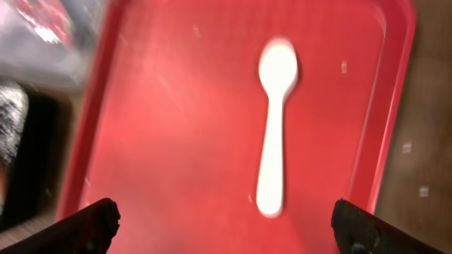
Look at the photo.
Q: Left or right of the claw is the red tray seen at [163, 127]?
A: left
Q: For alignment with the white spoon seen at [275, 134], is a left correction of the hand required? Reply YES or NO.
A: NO.
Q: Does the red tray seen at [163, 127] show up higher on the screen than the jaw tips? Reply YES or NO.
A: YES.
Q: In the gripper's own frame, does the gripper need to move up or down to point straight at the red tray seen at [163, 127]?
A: down
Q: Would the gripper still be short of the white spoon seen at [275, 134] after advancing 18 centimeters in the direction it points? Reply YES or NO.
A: NO.
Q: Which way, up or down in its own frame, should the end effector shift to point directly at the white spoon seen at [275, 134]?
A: down
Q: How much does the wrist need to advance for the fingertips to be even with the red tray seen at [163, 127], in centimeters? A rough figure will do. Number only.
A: 15
